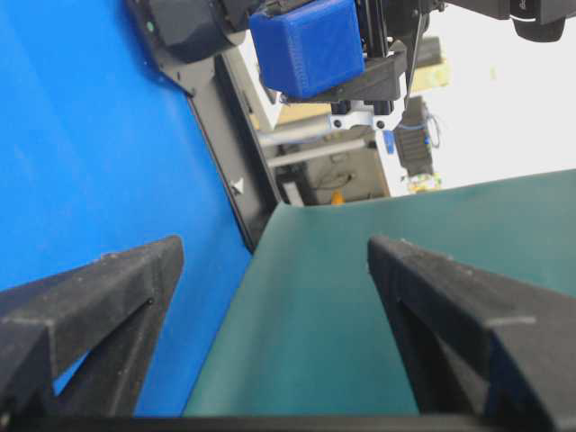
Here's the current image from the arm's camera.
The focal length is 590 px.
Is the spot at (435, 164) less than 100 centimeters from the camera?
No.
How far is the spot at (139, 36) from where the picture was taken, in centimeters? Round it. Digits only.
65
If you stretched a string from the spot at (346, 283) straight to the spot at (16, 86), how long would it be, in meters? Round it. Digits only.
0.46
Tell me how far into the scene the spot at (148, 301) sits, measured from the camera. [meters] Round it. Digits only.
0.13
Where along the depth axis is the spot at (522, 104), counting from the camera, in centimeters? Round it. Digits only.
255
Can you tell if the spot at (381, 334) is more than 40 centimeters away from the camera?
Yes.
